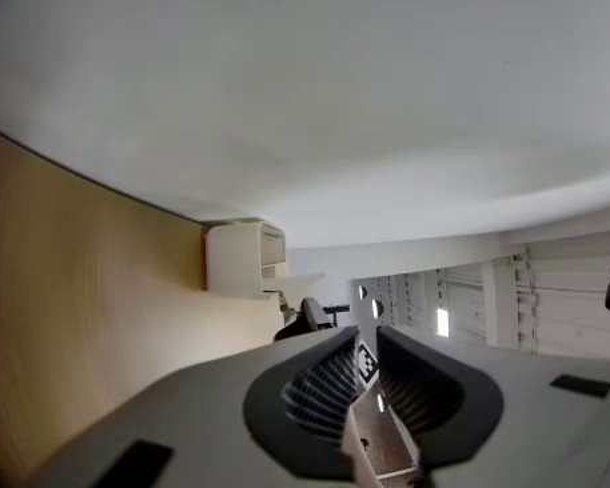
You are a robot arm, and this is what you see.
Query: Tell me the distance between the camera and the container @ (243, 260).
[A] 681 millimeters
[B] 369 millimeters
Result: B
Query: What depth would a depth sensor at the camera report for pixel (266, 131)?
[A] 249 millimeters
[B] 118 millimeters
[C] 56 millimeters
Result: B
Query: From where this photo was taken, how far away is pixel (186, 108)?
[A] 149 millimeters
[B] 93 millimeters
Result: B
